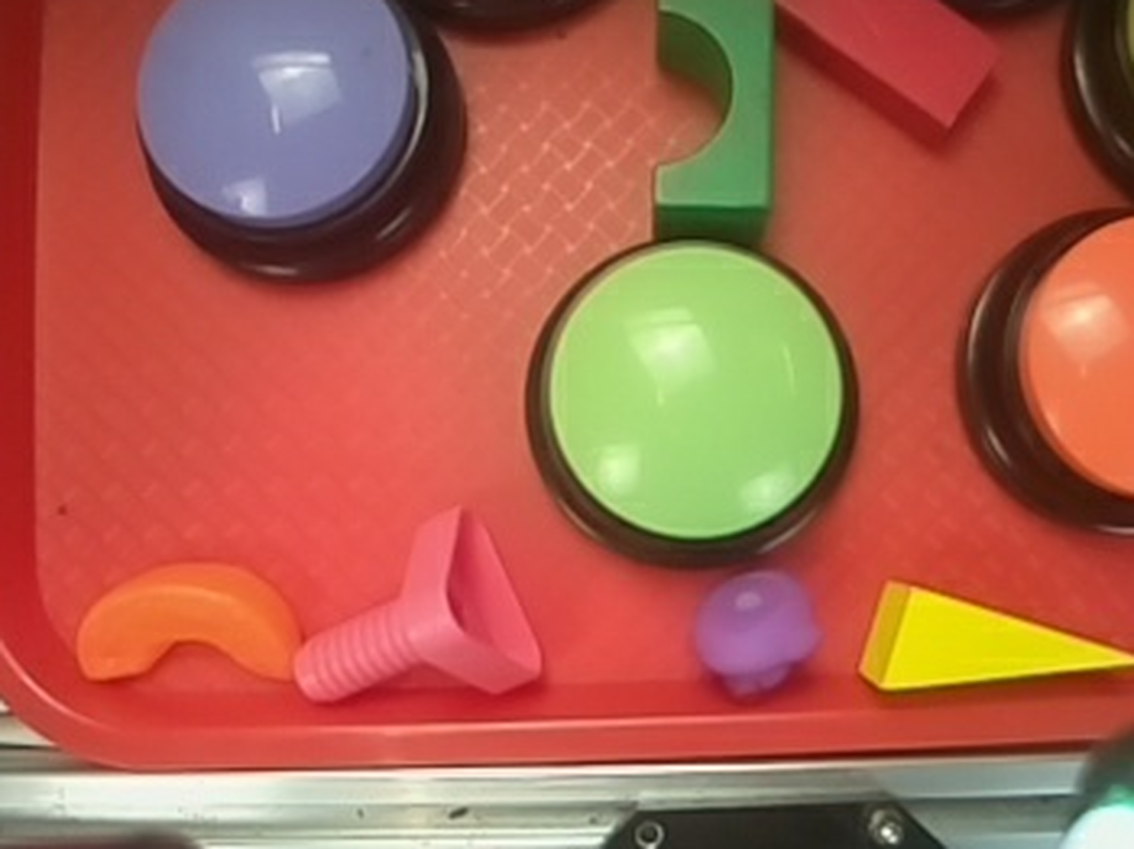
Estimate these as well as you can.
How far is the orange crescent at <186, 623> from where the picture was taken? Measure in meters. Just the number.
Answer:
0.271
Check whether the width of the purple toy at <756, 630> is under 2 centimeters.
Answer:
Nope.
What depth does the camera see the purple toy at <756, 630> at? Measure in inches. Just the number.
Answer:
10.5
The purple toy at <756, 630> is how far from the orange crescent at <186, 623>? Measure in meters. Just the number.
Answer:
0.145
